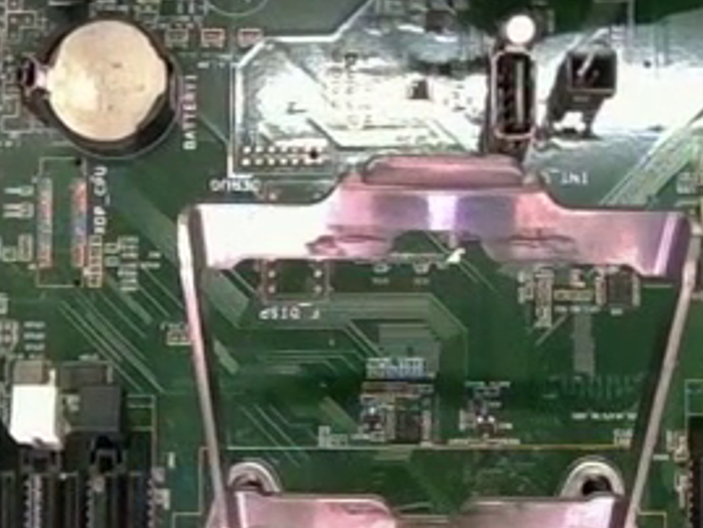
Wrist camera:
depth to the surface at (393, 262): 17cm.
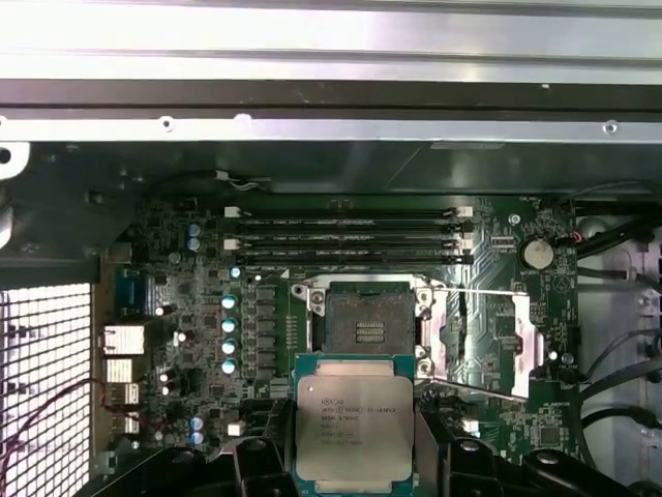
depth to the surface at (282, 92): 12cm.
